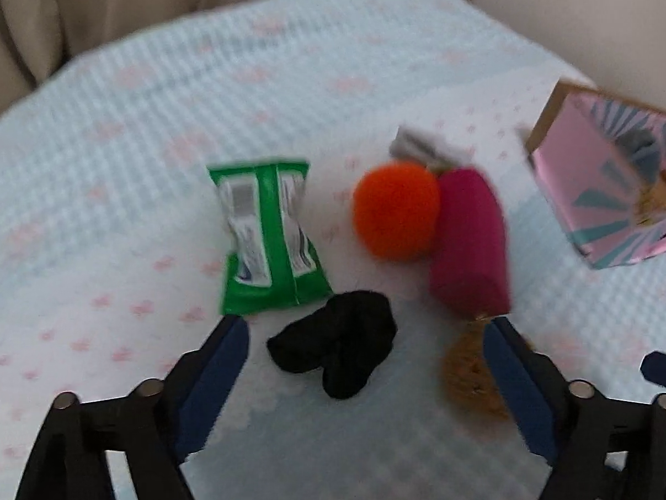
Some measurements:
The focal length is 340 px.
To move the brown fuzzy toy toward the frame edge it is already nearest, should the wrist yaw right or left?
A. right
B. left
B. left
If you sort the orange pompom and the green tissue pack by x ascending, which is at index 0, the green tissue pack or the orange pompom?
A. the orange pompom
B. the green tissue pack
B. the green tissue pack
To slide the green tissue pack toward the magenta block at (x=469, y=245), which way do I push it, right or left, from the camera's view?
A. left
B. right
B. right
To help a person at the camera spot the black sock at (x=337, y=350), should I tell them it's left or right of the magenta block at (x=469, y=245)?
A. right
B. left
B. left
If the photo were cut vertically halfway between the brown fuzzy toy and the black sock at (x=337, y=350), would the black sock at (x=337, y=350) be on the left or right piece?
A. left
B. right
A. left
